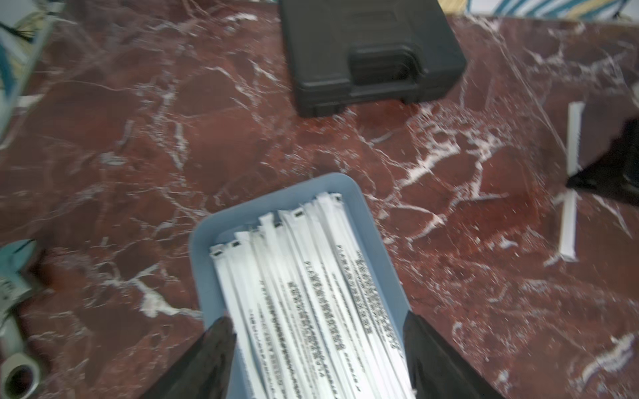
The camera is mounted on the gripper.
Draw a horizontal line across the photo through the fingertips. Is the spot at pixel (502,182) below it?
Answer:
No.
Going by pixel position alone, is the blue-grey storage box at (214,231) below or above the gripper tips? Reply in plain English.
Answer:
In the 2D image, the blue-grey storage box at (214,231) is above the gripper tips.
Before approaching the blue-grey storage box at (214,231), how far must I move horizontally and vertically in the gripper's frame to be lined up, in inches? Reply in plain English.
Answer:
It's 4.6 inches to the left and 2.3 inches down in the gripper's frame.
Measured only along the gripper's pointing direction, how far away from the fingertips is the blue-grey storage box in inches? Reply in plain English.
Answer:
About 5.8 inches, forward only.
